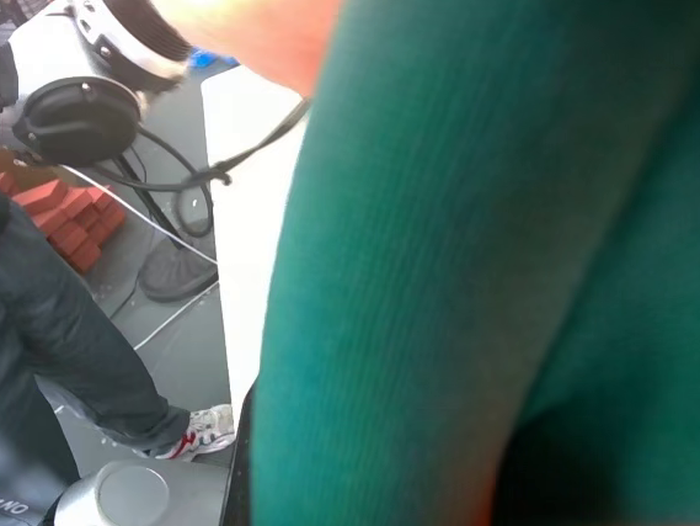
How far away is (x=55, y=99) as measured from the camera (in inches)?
9.89

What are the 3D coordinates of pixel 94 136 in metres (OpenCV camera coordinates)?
(-0.142, -0.071, 0.264)

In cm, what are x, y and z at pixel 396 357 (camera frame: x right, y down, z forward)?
(0.5, 1.0, 5.0)

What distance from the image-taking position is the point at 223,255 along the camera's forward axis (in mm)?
359

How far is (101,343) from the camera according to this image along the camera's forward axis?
780mm

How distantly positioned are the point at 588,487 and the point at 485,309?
3.0cm

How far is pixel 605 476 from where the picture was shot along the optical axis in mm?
64

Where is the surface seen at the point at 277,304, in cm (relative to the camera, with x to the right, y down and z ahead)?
(-0.8, 0.5, 5.6)

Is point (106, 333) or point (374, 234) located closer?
point (374, 234)

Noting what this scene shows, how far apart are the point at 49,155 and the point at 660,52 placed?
0.297 metres

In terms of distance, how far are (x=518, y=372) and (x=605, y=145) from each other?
29mm

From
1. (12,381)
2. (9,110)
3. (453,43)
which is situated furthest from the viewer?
(12,381)

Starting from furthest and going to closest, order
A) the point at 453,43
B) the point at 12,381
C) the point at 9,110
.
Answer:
the point at 12,381, the point at 9,110, the point at 453,43

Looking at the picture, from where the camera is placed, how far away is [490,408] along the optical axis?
0.200 ft

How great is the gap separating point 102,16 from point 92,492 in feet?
1.036

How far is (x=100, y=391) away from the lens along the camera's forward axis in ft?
2.685

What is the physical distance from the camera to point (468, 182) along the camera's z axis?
0.053 meters

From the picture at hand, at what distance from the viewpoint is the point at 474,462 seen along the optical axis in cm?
6.2

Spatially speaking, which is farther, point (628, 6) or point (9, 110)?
point (9, 110)

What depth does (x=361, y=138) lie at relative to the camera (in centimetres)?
5.4

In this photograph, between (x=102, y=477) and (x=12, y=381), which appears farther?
(x=12, y=381)

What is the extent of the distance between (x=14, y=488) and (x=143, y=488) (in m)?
0.513

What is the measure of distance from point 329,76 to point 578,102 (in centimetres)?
2.7
